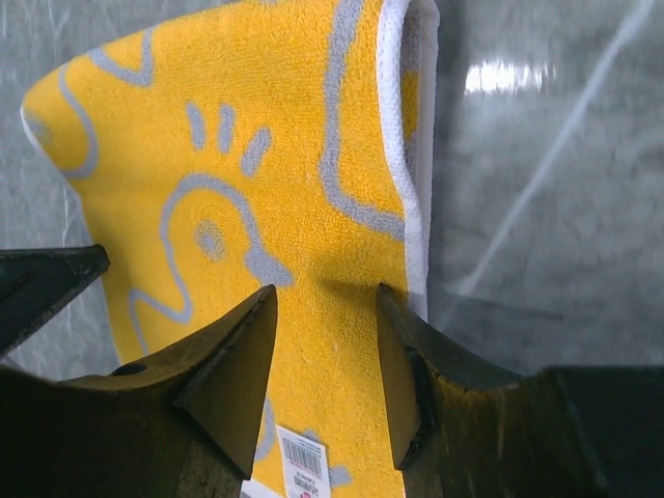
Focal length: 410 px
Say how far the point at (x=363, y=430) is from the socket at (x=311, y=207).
no socket in view
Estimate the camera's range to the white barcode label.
19.6 cm
